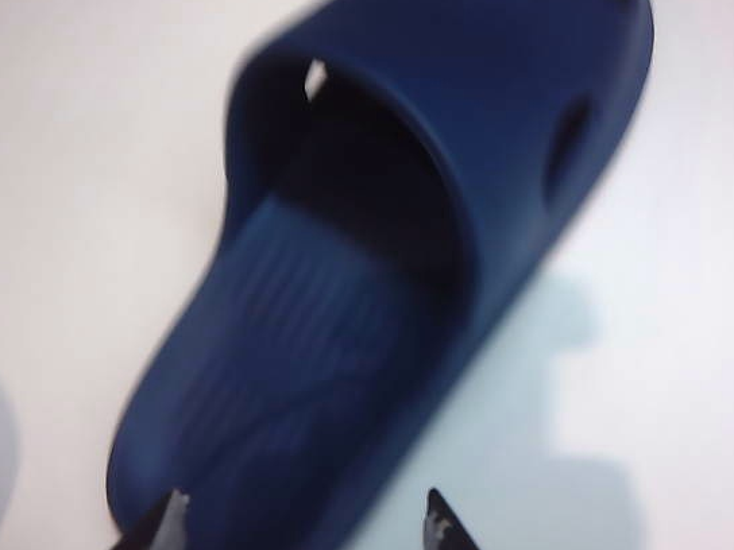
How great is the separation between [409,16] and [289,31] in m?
0.037

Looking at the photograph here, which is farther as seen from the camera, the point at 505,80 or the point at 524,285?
the point at 524,285

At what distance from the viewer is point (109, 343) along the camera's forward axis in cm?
26.4

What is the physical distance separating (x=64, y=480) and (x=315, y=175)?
0.509 feet

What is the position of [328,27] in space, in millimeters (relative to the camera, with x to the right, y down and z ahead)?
(-12, -77, 188)

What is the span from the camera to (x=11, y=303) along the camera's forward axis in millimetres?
290

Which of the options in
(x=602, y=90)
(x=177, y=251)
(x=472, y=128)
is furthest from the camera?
(x=177, y=251)

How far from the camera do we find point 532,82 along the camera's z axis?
18.5 cm

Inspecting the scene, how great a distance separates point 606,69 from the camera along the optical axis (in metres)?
0.202

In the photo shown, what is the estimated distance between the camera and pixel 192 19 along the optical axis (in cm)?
32.6

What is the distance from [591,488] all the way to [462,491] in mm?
39

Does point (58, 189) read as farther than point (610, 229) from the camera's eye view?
Yes

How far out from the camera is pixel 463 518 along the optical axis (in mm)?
196

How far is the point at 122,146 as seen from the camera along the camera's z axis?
0.308 m

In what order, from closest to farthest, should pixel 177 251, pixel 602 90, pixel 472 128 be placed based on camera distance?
pixel 472 128 < pixel 602 90 < pixel 177 251

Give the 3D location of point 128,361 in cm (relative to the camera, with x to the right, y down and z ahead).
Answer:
(-9.9, 3.6, 25.7)

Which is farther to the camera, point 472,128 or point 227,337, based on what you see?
point 227,337

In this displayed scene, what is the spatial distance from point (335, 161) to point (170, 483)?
12.8cm

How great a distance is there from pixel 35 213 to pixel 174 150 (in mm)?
81

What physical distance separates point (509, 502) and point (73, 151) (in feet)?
0.882

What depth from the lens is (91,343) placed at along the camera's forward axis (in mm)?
266

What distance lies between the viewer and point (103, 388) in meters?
0.256

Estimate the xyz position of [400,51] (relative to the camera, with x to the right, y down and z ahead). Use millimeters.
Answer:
(10, -65, 177)
